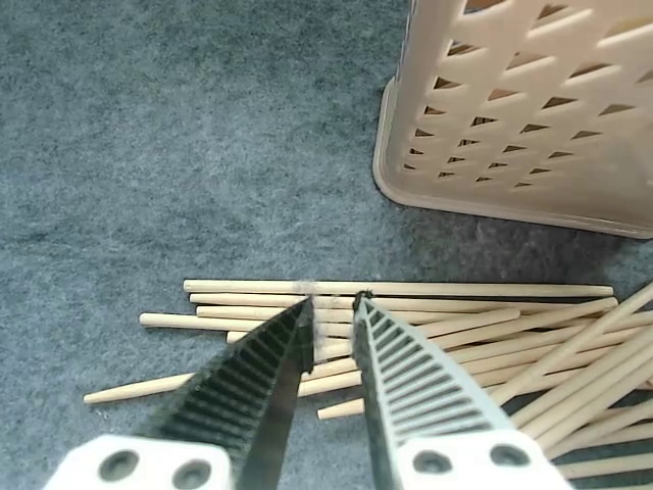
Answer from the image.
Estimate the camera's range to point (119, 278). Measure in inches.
8.4 inches
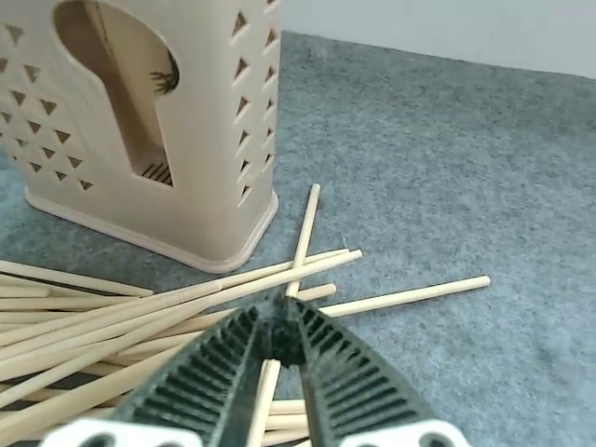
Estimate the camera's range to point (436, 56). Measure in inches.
16.1 inches
